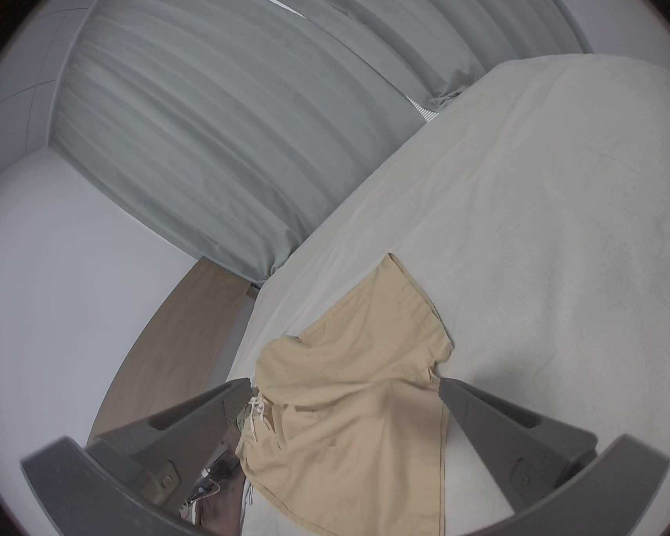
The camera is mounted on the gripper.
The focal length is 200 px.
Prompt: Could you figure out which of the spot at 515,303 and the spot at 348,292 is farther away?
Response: The spot at 348,292

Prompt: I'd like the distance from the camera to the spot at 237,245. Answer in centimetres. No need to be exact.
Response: Roughly 124 centimetres

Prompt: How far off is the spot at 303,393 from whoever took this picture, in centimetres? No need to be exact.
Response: Roughly 26 centimetres

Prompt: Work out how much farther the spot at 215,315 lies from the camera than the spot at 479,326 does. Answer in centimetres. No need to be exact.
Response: Roughly 89 centimetres

